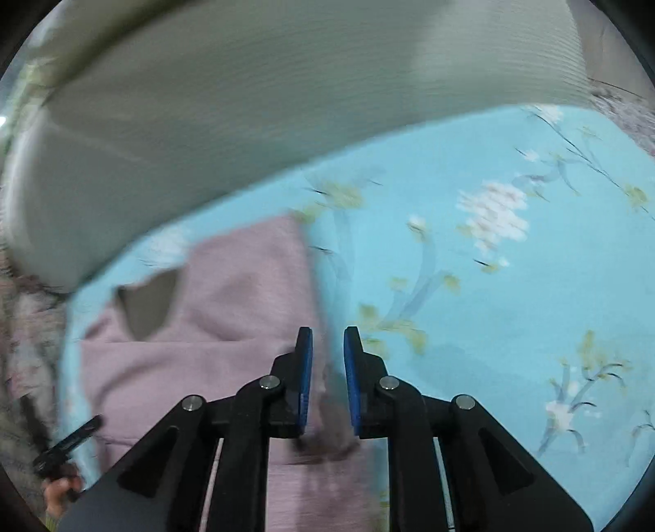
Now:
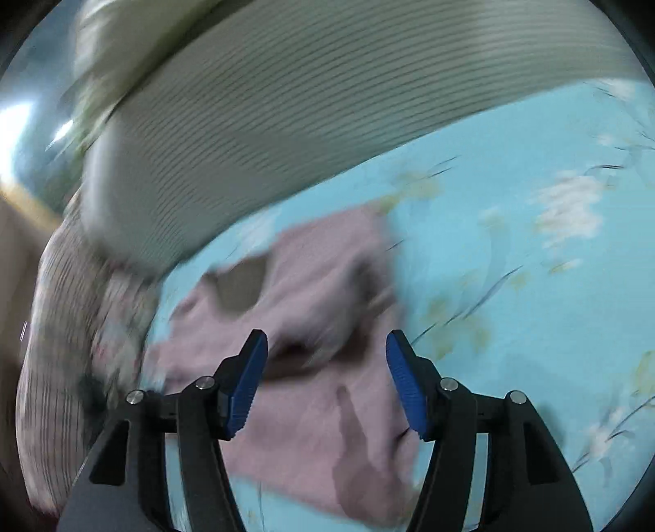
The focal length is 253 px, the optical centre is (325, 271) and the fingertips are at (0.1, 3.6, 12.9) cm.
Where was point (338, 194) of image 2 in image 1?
[254, 205]
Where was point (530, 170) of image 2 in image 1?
[456, 182]
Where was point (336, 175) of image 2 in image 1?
[252, 187]
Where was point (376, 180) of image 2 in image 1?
[294, 191]
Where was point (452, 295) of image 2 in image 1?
[385, 296]
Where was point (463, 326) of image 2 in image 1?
[398, 325]
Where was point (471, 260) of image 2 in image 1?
[400, 263]
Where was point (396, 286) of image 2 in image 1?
[323, 291]
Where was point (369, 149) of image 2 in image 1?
[289, 161]
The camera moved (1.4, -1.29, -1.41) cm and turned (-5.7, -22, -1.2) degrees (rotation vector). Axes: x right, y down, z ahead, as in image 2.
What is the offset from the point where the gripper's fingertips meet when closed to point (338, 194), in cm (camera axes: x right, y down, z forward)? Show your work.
Same point in image 1: (254, 205)
Lens distortion: too large to triangulate
Estimated depth ≈ 28.2 cm
Right of the camera ≈ 1.5 cm
Down from the camera ≈ -8.8 cm
From the fingertips = (right, down, depth) - fingertips = (1.5, -8.8, 28.2) - (0.1, 3.6, 12.9) = (1.4, -12.4, 15.3) cm
Between the fingers? no
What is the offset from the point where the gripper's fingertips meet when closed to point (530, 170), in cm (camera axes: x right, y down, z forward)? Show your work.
Same point in image 1: (456, 182)
Lens distortion: too large to triangulate
Estimated depth ≈ 14.4 cm
Right of the camera ≈ 17.0 cm
Down from the camera ≈ -8.4 cm
From the fingertips = (right, down, depth) - fingertips = (17.0, -8.4, 14.4) - (0.1, 3.6, 12.9) = (16.9, -12.0, 1.5) cm
Between the fingers? no
